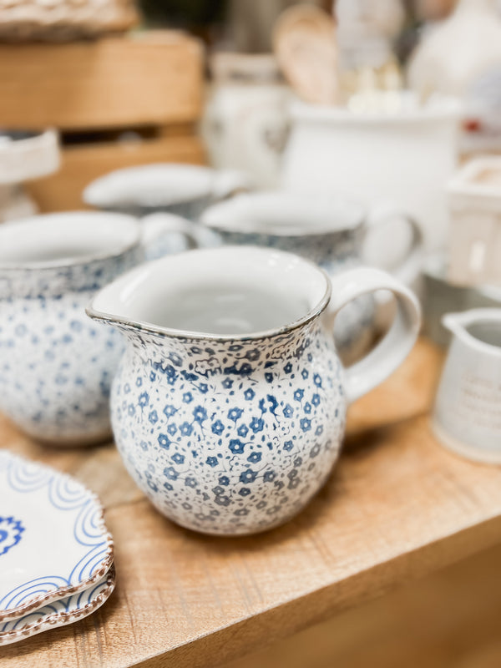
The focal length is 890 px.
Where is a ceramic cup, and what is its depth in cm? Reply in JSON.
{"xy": [237, 379], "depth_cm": 36.9}
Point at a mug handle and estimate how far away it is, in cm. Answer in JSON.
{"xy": [393, 336], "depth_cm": 44.3}
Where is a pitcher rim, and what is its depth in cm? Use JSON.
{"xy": [219, 336], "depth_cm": 35.2}
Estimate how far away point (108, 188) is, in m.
0.572
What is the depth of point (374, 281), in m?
0.407
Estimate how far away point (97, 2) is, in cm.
56.9
